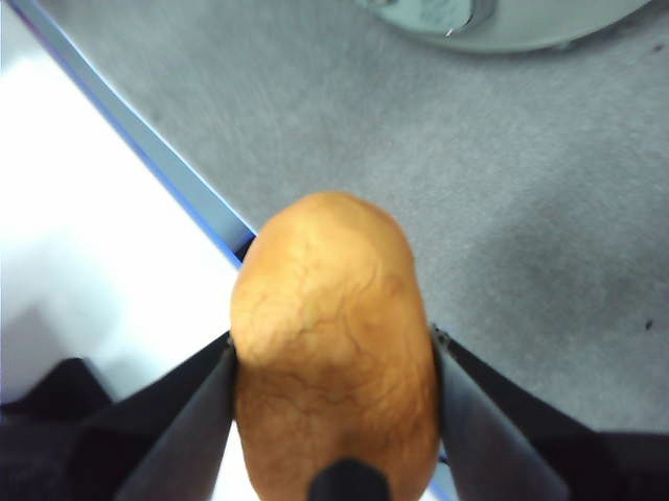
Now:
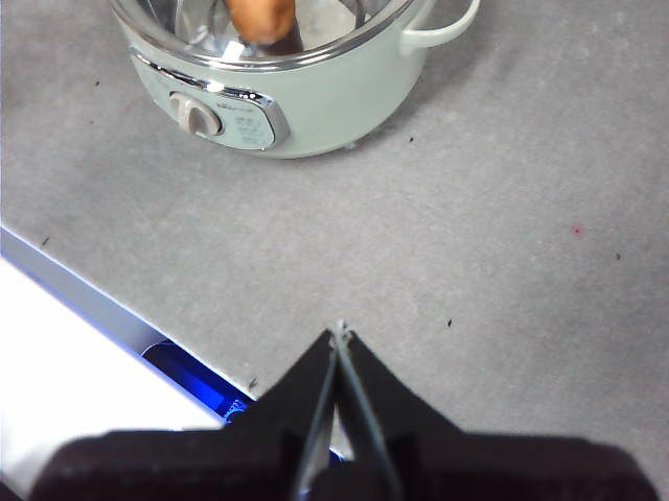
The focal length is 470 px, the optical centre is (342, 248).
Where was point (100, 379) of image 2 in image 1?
[201, 290]
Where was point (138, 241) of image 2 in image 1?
[259, 135]
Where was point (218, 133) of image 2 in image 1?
[389, 3]
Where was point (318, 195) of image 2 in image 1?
[498, 112]
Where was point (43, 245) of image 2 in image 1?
[155, 122]
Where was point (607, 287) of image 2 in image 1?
out of view
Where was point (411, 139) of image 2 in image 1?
[658, 47]
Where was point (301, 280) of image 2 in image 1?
[451, 224]
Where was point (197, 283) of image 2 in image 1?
hidden
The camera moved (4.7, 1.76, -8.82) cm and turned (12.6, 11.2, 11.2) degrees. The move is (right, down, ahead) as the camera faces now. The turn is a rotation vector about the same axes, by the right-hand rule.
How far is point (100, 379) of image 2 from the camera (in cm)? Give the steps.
In image 1: (201, 290)
Lens distortion: small
With the camera's turn undone = (201, 290) rotated by (-12.6, -11.2, -11.2) degrees = (106, 447)
Disparity in y = 447 − 379 = 68 px
Pixels from centre = 447 − 248 = 199 px
Depth = (focal length × move down − pixels from centre × move ahead) / disparity = (470 × 1.76 − 199 × (-8.82)) / 68 = (827.2 − (-1755.18)) / 68 = 2582.38 / 68 = 38.0 cm
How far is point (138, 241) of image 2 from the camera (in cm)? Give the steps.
In image 1: (259, 135)
Lens distortion: small
With the camera's turn undone = (259, 135) rotated by (-12.6, -11.2, -11.2) degrees = (152, 265)
Disparity in y = 265 − 241 = 24 px
Pixels from centre = 265 − 248 = 17 px
Depth = (focal length × move down − pixels from centre × move ahead) / disparity = (470 × 1.76 − 17 × (-8.82)) / 24 = (827.2 − (-149.94)) / 24 = 977.14 / 24 = 40.7 cm
